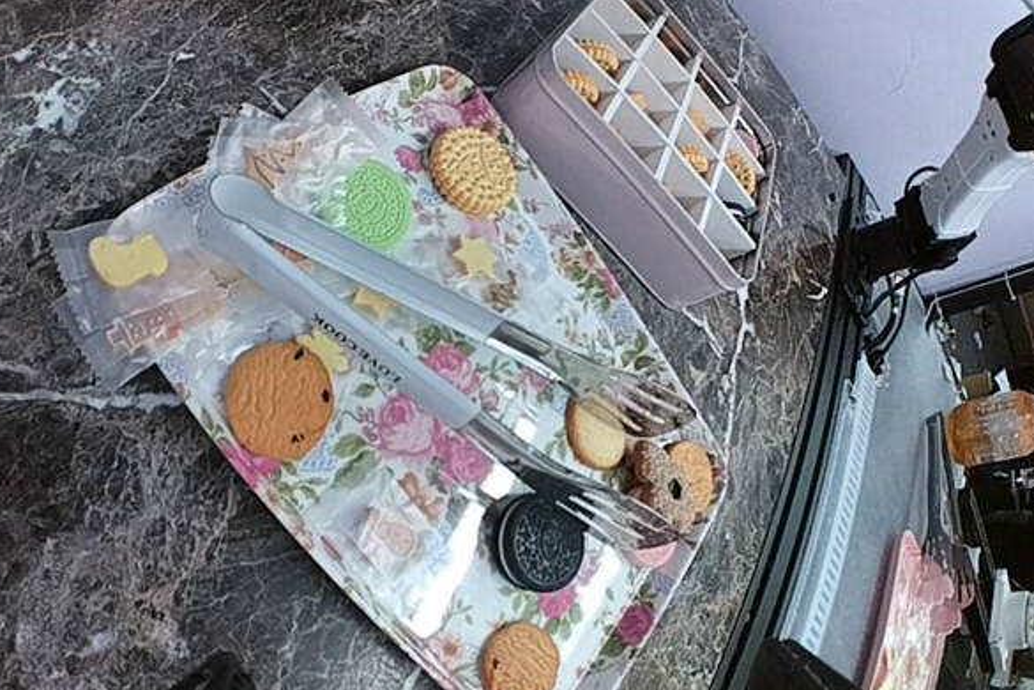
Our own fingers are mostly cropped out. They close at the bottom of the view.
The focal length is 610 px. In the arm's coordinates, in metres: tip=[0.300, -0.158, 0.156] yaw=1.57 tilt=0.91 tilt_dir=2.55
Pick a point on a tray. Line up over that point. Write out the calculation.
Tray: pixel (380, 505)
Where the gripper would land: (282, 608)
Offset right in the picture ≈ 0.037 m
Offset up in the picture ≈ 0.042 m
Picture right, in the arm's axes = (cos(yaw), sin(yaw)) = (cos(1.57), sin(1.57)) = (0.001, 1.000)
Picture up, in the arm's axes = (-sin(yaw), cos(yaw)) = (-1.000, 0.001)
Move = offset right × picture right + offset up × picture up = 0.037 × (0.001, 1.000) + 0.042 × (-1.000, 0.001) = (-0.042, 0.037) m
New position = tip + move = (0.300, -0.158) + (-0.042, 0.037) = (0.258, -0.121) m
Distance to move = √((-0.042)² + 0.037²) = 0.056 m
Lined up before moving (within 0.02 m)? 0.056 ≥ 0.02, so no
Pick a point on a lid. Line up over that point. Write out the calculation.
Lid: pixel (538, 533)
Where the gripper would land: (282, 608)
Offset right in the picture ≈ 0.111 m
Offset up in the picture ≈ 0.031 m
Picture right, in the arm's axes = (cos(yaw), sin(yaw)) = (cos(1.57), sin(1.57)) = (0.001, 1.000)
Picture up, in the arm's axes = (-sin(yaw), cos(yaw)) = (-1.000, 0.001)
Move = offset right × picture right + offset up × picture up = 0.111 × (0.001, 1.000) + 0.031 × (-1.000, 0.001) = (-0.031, 0.111) m
New position = tip + move = (0.300, -0.158) + (-0.031, 0.111) = (0.269, -0.047) m
Distance to move = √((-0.031)² + 0.111²) = 0.115 m
Lined up before moving (within 0.02 m)? 0.115 ≥ 0.02, so no
